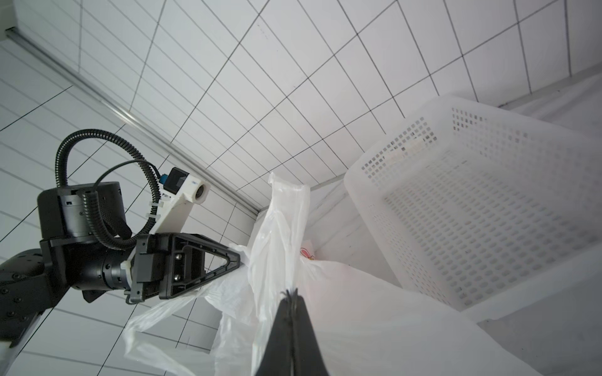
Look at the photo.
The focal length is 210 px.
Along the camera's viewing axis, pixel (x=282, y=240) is 12.6 centimeters out.
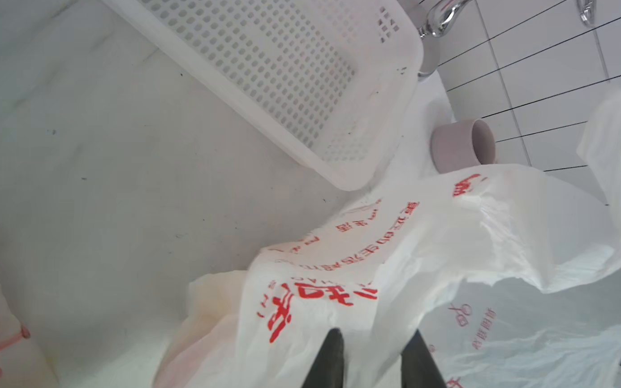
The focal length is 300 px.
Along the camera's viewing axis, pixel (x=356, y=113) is 41.1 centimeters out.
